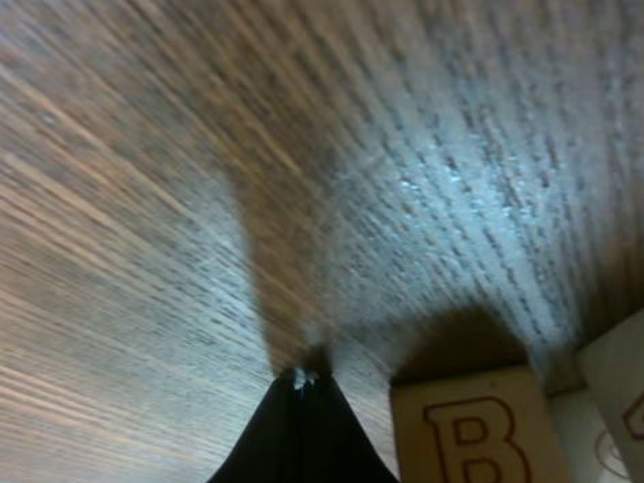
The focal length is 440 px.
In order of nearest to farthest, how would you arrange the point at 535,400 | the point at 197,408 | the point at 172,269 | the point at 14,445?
1. the point at 172,269
2. the point at 535,400
3. the point at 197,408
4. the point at 14,445

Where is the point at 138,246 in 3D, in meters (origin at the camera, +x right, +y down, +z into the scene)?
(-0.024, 0.001, 0.058)

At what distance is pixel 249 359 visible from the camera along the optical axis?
0.284 feet

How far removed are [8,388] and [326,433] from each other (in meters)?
0.076

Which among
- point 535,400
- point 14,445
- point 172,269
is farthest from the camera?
point 14,445

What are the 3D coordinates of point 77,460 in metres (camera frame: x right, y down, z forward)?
(-0.085, 0.076, 0.149)

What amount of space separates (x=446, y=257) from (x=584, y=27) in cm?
3.2

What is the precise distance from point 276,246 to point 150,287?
0.022 metres

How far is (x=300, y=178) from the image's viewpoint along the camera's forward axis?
0.049m

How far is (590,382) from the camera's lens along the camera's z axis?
0.273 ft

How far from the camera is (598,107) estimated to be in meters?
0.044

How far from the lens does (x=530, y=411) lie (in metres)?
0.083

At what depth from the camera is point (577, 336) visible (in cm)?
8.3

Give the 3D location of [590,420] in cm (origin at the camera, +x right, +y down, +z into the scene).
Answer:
(5.8, 3.9, 9.6)

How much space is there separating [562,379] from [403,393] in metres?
0.036

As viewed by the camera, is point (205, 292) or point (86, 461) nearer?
point (205, 292)

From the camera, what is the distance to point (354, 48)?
0.038 metres

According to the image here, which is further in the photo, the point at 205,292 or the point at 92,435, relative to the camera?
the point at 92,435

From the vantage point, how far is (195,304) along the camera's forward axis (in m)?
0.070

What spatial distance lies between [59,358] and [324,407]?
0.052 meters

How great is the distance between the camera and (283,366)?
0.293 ft

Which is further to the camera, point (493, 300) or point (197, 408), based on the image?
point (197, 408)

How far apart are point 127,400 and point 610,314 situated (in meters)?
0.102
